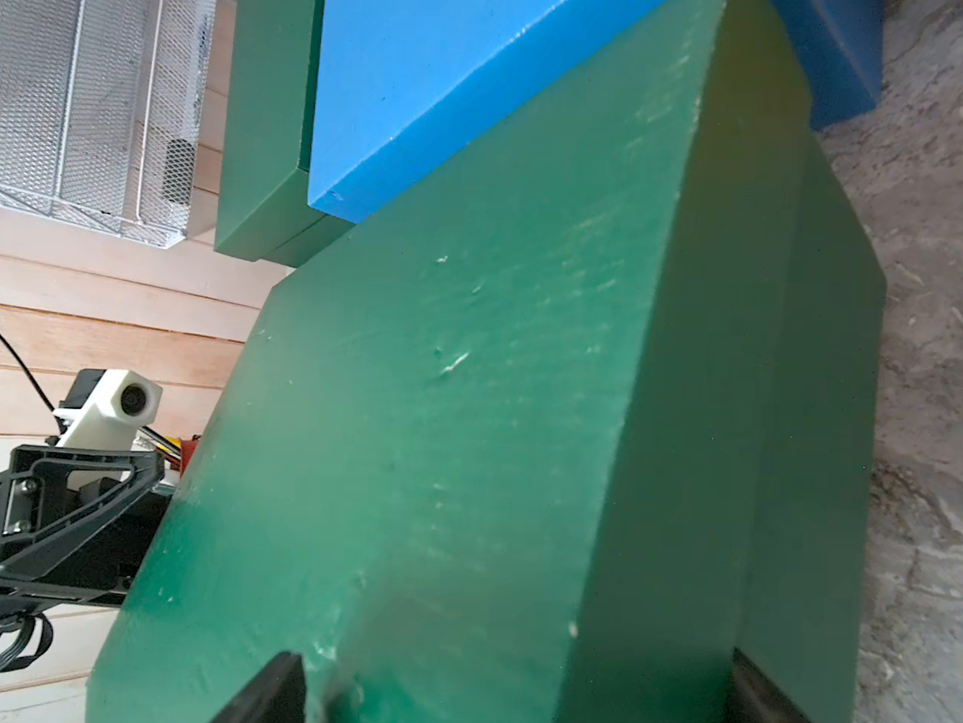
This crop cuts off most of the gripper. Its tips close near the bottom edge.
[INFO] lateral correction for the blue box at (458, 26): Left.
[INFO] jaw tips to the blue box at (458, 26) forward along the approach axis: 17 cm.
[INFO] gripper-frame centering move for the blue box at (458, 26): Left 2 cm; up 12 cm.
